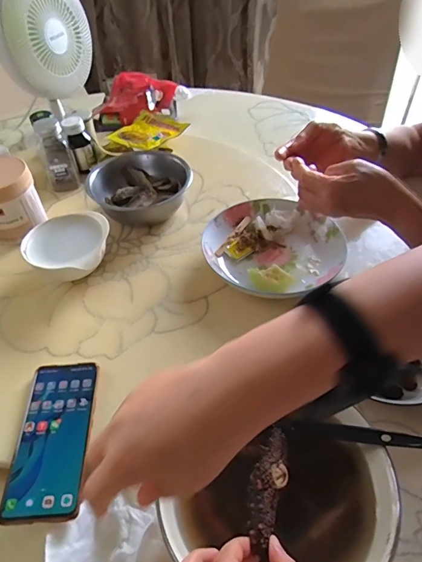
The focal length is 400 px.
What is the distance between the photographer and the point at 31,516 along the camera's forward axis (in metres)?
0.362

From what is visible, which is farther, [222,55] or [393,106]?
[222,55]

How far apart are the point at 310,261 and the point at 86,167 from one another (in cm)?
44.0

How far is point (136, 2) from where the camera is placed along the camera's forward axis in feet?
4.326

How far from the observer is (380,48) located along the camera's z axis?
3.557ft

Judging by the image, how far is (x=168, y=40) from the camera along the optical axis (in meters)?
1.382

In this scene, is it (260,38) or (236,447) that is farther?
(260,38)

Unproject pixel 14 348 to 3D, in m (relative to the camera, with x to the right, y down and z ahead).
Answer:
(-0.240, 0.082, 0.486)

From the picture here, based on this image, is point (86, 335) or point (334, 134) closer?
point (86, 335)

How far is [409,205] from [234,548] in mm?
383

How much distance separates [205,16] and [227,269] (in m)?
1.217

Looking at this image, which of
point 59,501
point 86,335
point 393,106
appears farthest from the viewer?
point 393,106

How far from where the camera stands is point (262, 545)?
311mm

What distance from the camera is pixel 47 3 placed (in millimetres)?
681

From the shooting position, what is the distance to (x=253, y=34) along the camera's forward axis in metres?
1.332

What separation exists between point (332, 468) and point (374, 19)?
1138mm

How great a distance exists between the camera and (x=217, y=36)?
1402 millimetres

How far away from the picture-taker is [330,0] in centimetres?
113.0

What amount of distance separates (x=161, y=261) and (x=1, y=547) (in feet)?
1.216

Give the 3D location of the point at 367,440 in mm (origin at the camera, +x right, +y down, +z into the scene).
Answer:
(142, 145, 362)

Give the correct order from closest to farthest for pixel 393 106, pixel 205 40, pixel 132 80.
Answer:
pixel 132 80 → pixel 393 106 → pixel 205 40

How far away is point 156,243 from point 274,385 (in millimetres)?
416

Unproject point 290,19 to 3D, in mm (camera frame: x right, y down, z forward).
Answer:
(249, -819, 1245)
